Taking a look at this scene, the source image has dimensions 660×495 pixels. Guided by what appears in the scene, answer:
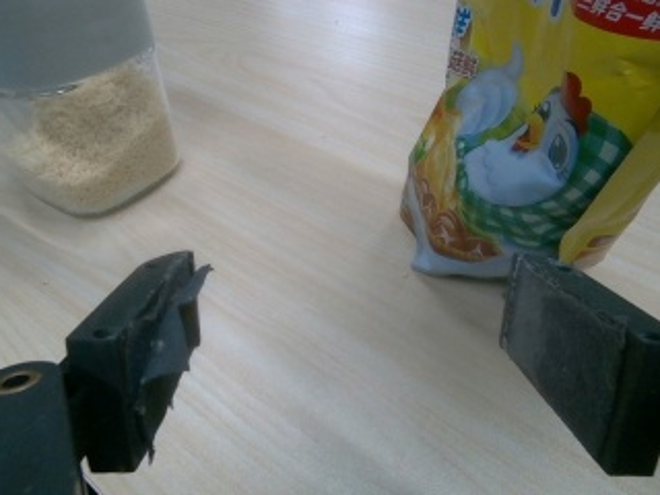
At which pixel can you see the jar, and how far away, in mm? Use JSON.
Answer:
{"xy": [77, 124], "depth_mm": 188}

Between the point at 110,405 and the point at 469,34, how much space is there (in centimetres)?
16.7

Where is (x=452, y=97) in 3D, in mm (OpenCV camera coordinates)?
(49, -60, 182)

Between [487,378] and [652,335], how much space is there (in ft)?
0.35

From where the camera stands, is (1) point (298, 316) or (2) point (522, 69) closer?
(2) point (522, 69)

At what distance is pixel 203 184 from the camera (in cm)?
24.3

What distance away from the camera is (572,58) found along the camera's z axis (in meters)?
0.12

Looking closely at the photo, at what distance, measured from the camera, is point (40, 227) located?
21.8cm

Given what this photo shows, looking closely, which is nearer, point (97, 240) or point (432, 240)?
point (432, 240)

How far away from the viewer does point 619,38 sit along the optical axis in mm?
104

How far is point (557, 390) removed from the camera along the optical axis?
8.3 cm

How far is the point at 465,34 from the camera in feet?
0.56

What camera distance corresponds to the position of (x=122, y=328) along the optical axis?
2.57 inches

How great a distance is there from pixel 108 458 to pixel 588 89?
131mm

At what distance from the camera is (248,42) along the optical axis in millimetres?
379

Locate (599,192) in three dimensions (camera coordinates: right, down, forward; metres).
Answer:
(0.074, -0.015, 0.127)

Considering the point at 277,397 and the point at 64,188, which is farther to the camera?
the point at 64,188

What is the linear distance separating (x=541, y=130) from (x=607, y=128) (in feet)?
0.08

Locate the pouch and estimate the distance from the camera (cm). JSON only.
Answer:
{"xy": [574, 133], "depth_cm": 12.3}
